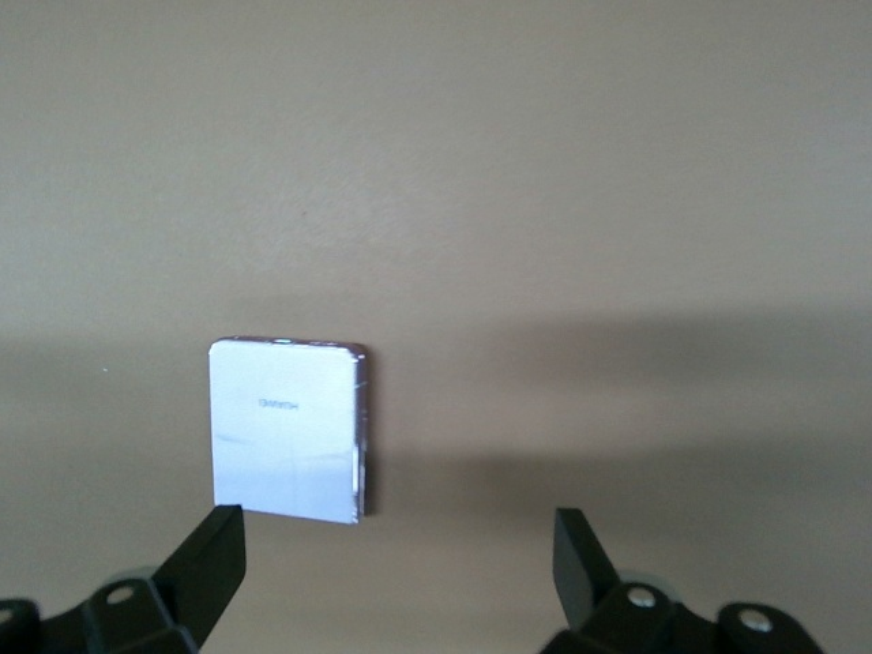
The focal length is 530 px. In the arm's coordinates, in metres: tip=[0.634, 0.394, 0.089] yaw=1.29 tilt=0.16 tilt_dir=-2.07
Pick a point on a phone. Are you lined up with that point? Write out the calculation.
Phone: at (286, 395)
Going straight down, the gripper lands at: (446, 436)
Error right in the image ≈ -0.069 m
Error up in the image ≈ 0.024 m
Image right, in the arm's axes = (cos(yaw), sin(yaw)) = (cos(1.29), sin(1.29)) = (0.277, 0.961)
Image up, in the arm's axes = (-sin(yaw), cos(yaw)) = (-0.961, 0.277)
Move = error right × image right + error up × image up = -0.069 × (0.277, 0.961) + 0.024 × (-0.961, 0.277) = (-0.042, -0.060) m
Target = tip + move = (0.634, 0.394) + (-0.042, -0.060) = (0.592, 0.334) m
Distance to move = √((-0.042)² + (-0.060)²) = 0.073 m
Lined up (within 0.02 m)? 0.073 ≥ 0.02, so no
